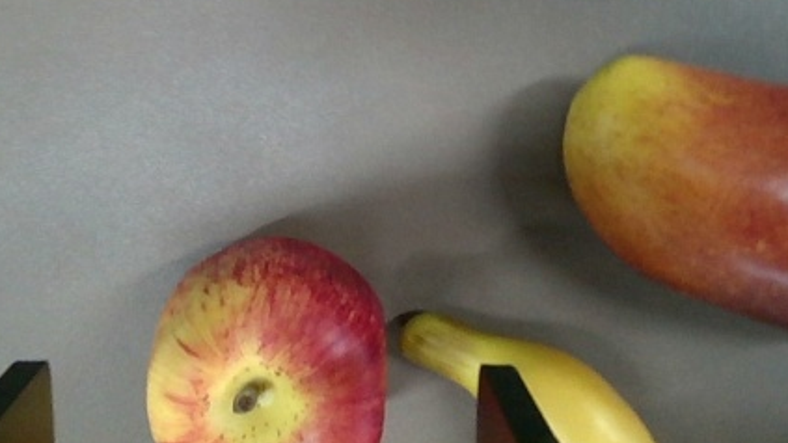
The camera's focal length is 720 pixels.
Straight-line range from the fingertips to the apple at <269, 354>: 0.021 m.
